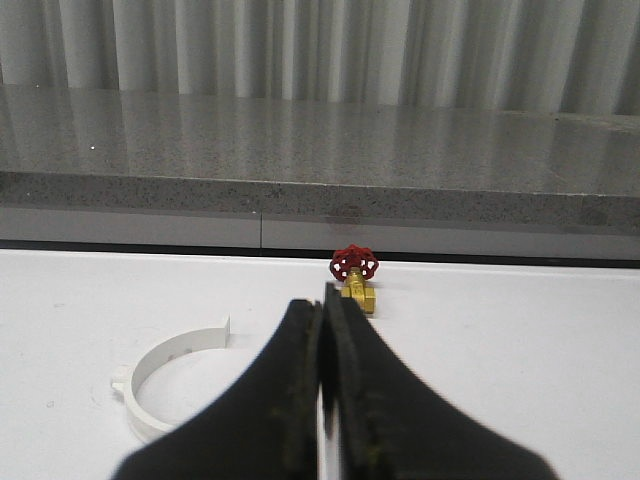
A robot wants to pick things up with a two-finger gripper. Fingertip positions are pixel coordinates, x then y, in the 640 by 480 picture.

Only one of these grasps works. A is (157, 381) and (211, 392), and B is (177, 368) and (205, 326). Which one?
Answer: B

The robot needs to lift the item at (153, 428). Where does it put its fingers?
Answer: [[127, 366], [163, 372]]

